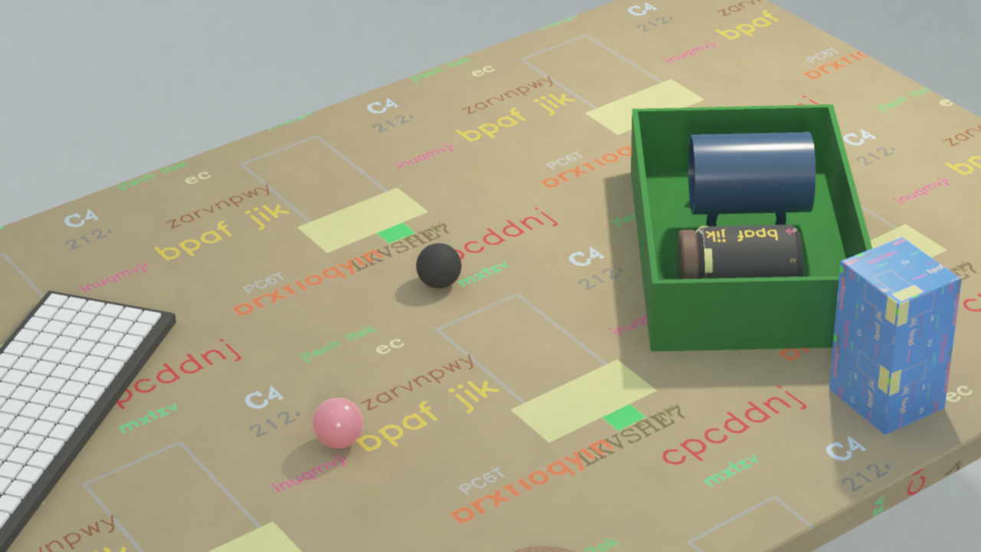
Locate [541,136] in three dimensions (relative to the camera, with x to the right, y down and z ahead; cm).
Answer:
(5.3, -14.6, 217.8)

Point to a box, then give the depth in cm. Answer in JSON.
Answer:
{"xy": [894, 334], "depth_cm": 170.9}

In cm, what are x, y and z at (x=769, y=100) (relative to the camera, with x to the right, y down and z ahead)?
(29.8, -18.7, 222.6)

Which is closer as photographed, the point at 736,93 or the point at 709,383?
the point at 709,383

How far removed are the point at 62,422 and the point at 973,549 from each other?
4.247 feet

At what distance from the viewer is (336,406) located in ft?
5.739

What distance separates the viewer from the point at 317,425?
175.0 centimetres

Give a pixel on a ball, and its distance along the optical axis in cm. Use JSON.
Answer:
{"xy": [438, 265], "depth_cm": 193.0}

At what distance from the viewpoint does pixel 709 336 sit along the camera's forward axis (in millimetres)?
1862

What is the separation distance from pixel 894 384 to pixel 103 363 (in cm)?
68.8

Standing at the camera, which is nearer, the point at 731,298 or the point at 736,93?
the point at 731,298

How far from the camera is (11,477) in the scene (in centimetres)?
172.4

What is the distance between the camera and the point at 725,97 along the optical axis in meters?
2.233

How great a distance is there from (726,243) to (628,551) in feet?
1.144

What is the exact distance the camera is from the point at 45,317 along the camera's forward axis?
1.907 meters

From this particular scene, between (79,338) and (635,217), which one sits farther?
(635,217)

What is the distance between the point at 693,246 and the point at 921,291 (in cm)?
25.0

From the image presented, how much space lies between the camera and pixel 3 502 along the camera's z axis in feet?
5.572

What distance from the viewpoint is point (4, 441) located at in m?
1.761
